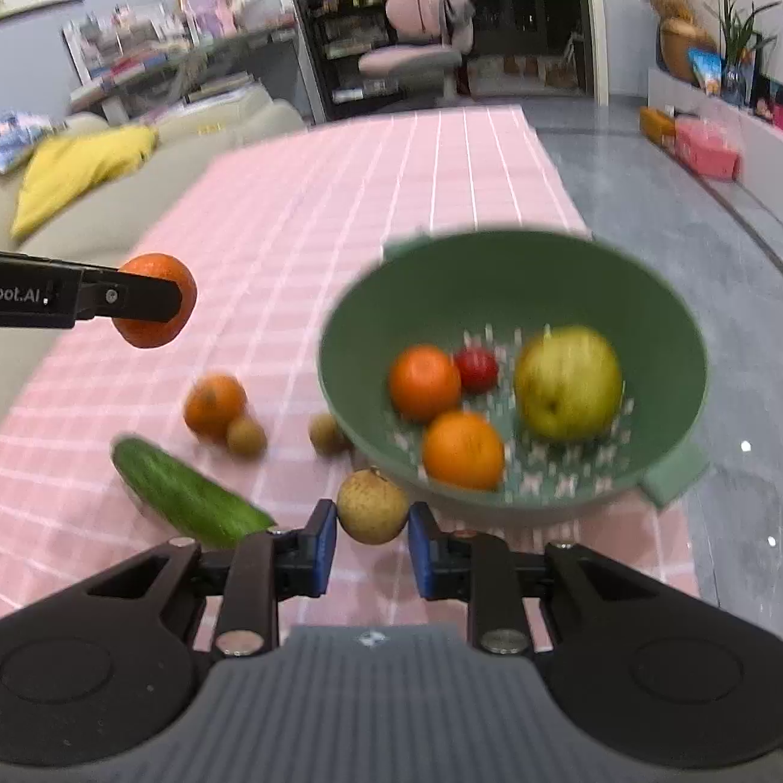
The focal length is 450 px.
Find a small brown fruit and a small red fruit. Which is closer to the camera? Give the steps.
Small brown fruit: at (373, 506), depth ~ 13.8 cm
Small red fruit: at (475, 369), depth ~ 27.7 cm
Compare the depths: 13.8 < 27.7
Closer: small brown fruit
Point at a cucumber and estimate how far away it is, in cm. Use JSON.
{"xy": [188, 497], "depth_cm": 23.6}
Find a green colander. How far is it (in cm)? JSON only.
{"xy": [513, 277], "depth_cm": 28.6}
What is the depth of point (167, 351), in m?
0.40
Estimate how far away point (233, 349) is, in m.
0.38
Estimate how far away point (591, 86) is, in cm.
205.4
